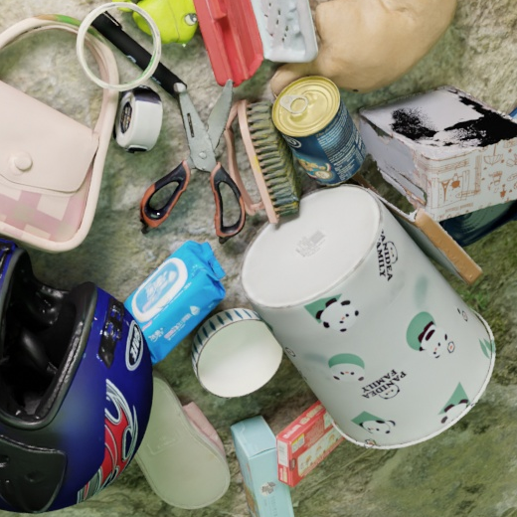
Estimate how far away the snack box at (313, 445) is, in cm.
124.3
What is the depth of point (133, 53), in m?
0.947
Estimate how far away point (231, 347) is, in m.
1.120
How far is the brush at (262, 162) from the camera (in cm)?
103.8
